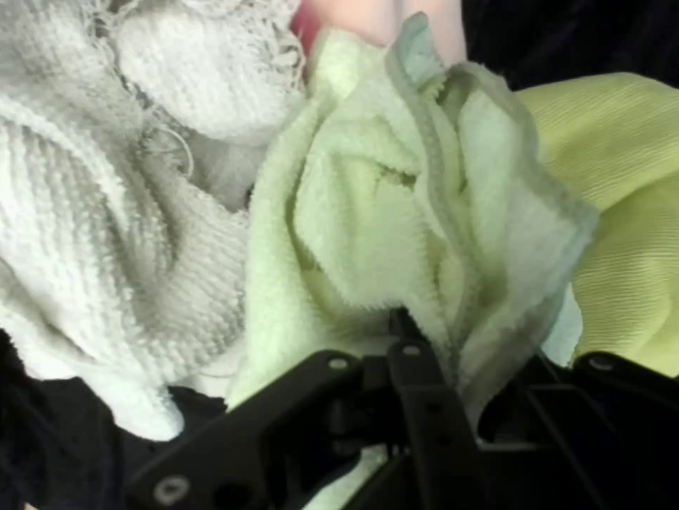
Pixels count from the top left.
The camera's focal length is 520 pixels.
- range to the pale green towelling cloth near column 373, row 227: 15.1 cm.
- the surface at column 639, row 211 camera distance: 24.5 cm.
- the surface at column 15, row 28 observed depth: 17.2 cm.
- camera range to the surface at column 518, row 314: 12.7 cm.
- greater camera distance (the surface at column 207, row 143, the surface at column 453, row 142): The surface at column 207, row 143.
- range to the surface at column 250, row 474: 8.7 cm.
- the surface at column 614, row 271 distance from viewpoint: 24.4 cm.
